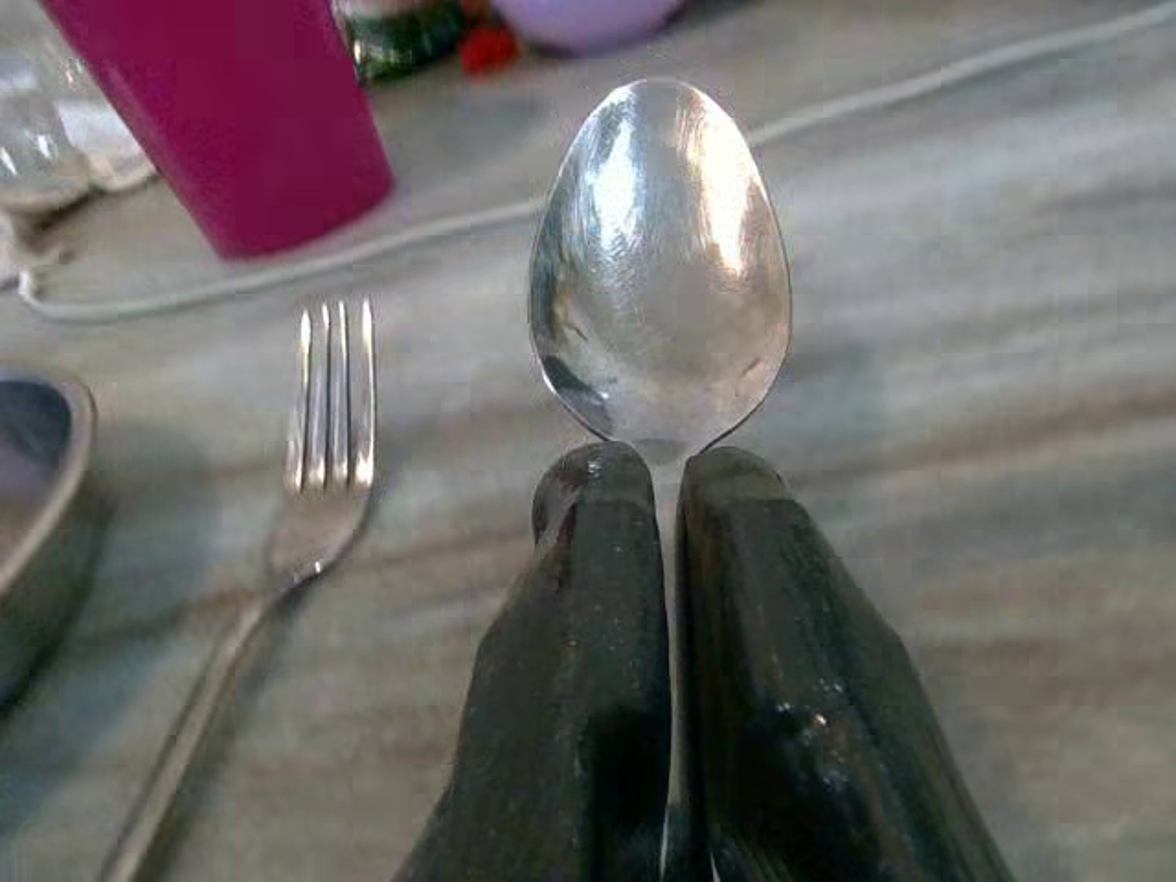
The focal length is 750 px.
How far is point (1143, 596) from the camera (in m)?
0.101
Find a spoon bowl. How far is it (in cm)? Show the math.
Position in the image: (660, 260)
Edge pixels: (527, 299), (781, 245)
Span in the image = sqrt((781 - 527)^2 + (299 - 245)^2) = 260 px
Real span ≈ 4.3 cm
Distance = focal length * real span / span in the image = 750 * 4.3 / 260 = 12.4 cm
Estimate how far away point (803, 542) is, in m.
0.072
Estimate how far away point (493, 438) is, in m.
0.163
